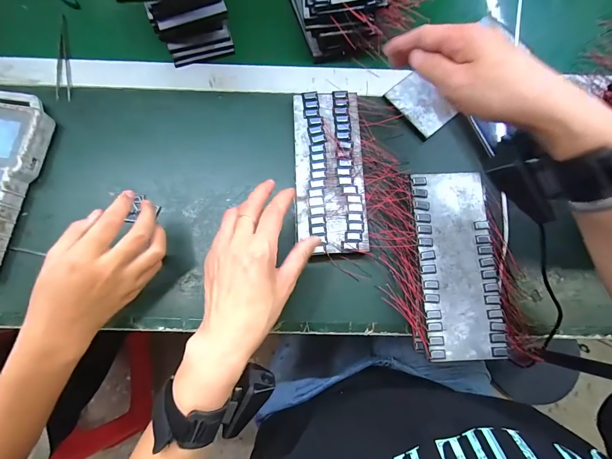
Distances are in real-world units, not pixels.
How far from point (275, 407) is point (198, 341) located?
0.917 feet

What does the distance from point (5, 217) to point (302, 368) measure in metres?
0.433

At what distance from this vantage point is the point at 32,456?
50.6 cm

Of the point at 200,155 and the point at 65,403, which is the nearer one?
the point at 200,155

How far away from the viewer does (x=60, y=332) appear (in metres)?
0.287

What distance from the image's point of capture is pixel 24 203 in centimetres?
37.7

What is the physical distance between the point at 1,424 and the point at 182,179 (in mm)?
294

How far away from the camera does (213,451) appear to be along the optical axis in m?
0.936

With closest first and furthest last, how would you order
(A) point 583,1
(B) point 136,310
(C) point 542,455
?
(C) point 542,455 < (B) point 136,310 < (A) point 583,1

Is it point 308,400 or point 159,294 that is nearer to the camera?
point 159,294

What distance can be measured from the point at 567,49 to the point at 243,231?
49.1 centimetres

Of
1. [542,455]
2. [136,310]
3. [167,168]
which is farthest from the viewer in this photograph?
[167,168]

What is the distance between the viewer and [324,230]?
0.363 meters

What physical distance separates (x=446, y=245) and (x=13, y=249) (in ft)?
1.616

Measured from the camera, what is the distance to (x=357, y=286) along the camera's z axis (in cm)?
36.7

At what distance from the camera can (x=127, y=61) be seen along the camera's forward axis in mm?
433

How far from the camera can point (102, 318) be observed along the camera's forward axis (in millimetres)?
312

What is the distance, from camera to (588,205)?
23.8cm

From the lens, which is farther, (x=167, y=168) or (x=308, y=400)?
(x=308, y=400)

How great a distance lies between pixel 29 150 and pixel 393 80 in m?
0.450

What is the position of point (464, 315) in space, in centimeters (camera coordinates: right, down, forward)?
(16.5, 9.0, 33.1)

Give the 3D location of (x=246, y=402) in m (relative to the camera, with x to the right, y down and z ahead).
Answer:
(-0.054, 0.157, 0.288)

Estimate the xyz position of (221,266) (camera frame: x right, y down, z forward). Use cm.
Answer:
(-7.3, 3.2, 27.2)
